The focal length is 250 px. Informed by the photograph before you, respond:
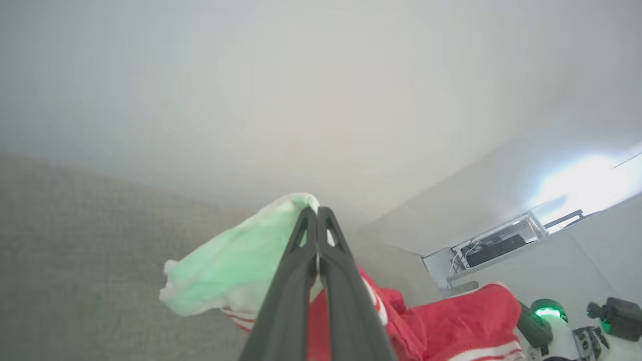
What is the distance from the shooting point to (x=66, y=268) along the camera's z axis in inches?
6.46

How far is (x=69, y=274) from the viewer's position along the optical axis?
16.3cm

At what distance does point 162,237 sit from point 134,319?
74 millimetres

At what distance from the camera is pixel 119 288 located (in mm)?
180

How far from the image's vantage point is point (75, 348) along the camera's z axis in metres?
0.14

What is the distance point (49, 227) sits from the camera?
0.17 metres

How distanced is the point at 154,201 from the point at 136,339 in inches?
5.01

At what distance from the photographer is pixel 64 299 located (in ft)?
0.50

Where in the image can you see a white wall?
[301,100]

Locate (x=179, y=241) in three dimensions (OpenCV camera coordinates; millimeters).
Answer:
(-139, 49, 238)

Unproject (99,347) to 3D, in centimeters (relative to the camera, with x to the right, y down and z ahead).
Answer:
(-14.5, 10.2, 15.2)

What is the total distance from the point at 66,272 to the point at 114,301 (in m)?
0.04

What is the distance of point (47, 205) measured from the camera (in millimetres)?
177

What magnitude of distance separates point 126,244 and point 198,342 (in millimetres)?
102

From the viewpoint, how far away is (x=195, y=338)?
196 millimetres
